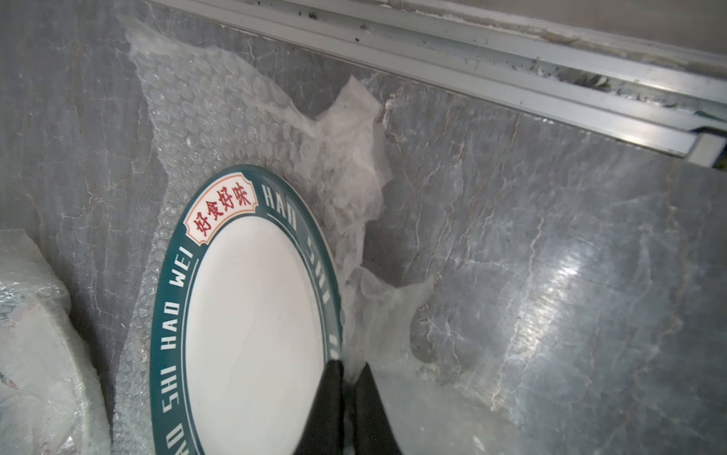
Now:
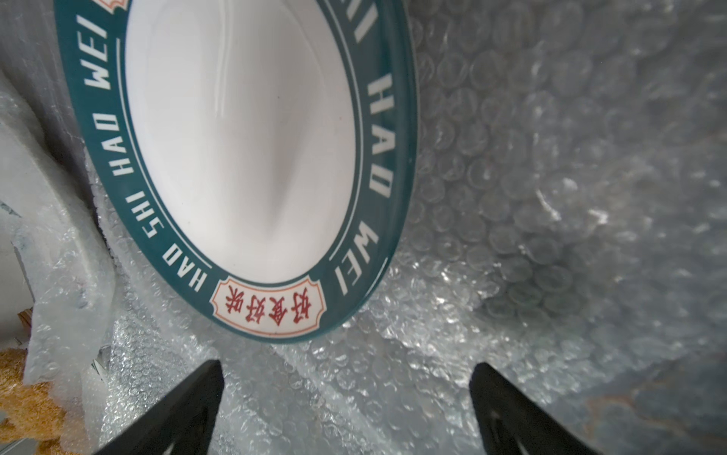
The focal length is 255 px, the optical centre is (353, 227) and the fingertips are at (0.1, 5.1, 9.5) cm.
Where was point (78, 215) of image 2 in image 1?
[92, 386]
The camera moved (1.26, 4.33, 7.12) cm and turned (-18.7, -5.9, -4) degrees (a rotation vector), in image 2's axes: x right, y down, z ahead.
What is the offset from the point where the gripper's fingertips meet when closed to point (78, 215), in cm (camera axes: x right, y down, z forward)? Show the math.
In image 1: (92, 386)
Lens distortion: small
Corrected for the turn = (92, 386) rotated by (18.7, 5.9, 4) degrees = (160, 265)
Disparity in x = 160 - 78 = 82 px
Pixels from centre = 160 - 353 = -193 px
Depth = (focal length * move right - pixels from centre * move ahead) / disparity = (255 * 1.26 - (-193) * 7.12) / 82 = (321.3 - (-1374.16)) / 82 = 1695.46 / 82 = 20.7 cm
Right of the camera = (x - centre x) * depth / focal length = (78 - 353) * 20.7 / 255 = -22.3 cm
Down from the camera = (y - centre y) * depth / focal length = (215 - 227) * 20.7 / 255 = -1.0 cm
From the fingertips = (right, down, depth) - fingertips = (-22.3, -1.0, 20.7) - (0.1, 5.1, 9.5) = (-22.4, -6.1, 11.2) cm
Is that point where the fingertips would close? no
